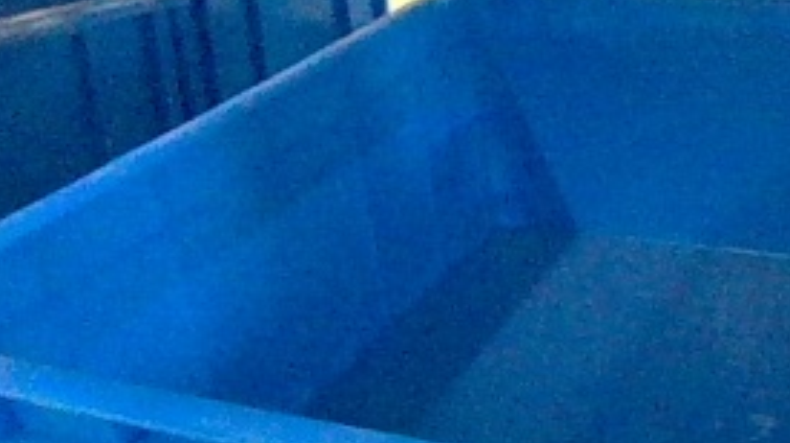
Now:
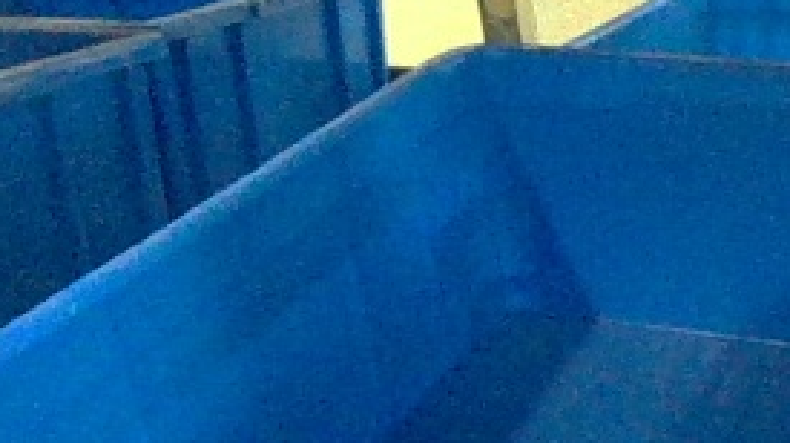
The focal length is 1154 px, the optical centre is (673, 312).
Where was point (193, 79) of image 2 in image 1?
[211, 25]
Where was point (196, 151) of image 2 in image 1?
[214, 84]
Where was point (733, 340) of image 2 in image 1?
[697, 247]
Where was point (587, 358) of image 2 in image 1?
[568, 263]
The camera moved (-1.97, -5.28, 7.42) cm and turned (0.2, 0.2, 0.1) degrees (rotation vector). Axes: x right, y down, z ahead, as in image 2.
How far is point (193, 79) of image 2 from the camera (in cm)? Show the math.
In image 1: (211, 25)
Lens distortion: small
Without the rotation = (211, 25) rotated by (-0.2, -0.2, -0.1) degrees = (206, 30)
Shift in y = 30 − 79 = -49 px
Pixels from centre = 30 − 312 = -282 px
Depth = (focal length × move down − pixels from centre × move ahead) ÷ shift = (1154 × (-5.28) − (-282) × 7.42) ÷ (-49) = (-6093.12 − (-2092.44)) ÷ (-49) = -4000.68 ÷ (-49) = 81.6 cm
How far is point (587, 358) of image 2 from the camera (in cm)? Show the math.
In image 1: (568, 263)
Lens distortion: small
Without the rotation = (568, 263) rotated by (-0.2, -0.2, -0.1) degrees = (564, 267)
Shift in y = 267 − 358 = -91 px
Pixels from centre = 267 − 312 = -45 px
Depth = (focal length × move down − pixels from centre × move ahead) ÷ shift = (1154 × (-5.28) − (-45) × 7.42) ÷ (-91) = (-6093.12 − (-333.9)) ÷ (-91) = -5759.22 ÷ (-91) = 63.3 cm
